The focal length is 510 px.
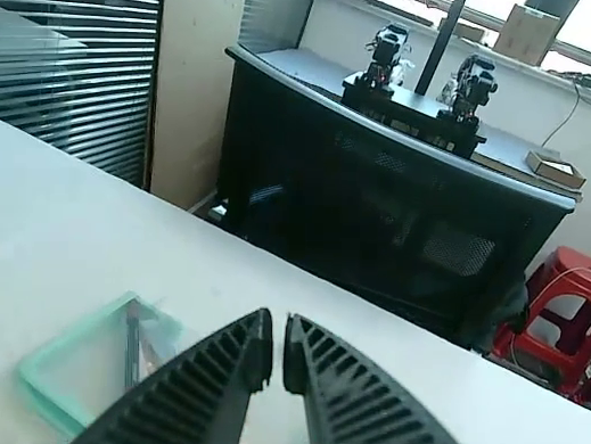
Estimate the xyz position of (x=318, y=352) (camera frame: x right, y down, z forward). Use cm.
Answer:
(0.5, 3.0, 11.7)

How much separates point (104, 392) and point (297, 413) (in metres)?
0.149

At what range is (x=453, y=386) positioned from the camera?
1.647 feet

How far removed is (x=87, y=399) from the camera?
0.357 meters

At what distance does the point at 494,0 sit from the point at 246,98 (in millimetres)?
1306

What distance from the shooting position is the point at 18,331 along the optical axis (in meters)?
0.386

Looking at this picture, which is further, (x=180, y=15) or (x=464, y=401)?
(x=180, y=15)

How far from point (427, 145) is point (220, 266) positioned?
0.282m

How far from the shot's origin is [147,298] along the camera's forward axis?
462 mm

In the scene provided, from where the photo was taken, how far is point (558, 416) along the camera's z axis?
1.700 feet

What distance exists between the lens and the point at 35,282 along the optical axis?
1.422 ft

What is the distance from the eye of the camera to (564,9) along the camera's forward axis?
1.582 m

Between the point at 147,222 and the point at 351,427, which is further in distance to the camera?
the point at 147,222

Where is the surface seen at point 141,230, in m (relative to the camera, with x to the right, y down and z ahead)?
(-0.163, 0.009, 0.546)

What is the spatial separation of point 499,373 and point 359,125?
0.327 metres

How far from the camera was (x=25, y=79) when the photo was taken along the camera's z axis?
90.3 centimetres

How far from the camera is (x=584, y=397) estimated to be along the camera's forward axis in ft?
5.613

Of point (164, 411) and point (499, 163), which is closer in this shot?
point (164, 411)

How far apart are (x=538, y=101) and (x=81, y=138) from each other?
54.39 inches

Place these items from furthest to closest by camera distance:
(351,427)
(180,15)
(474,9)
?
(474,9) → (180,15) → (351,427)

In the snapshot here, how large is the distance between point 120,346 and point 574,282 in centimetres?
159.8

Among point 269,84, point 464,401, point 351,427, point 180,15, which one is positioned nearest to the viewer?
point 351,427

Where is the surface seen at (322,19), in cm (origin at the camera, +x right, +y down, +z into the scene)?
(9.4, -69.0, 178.6)
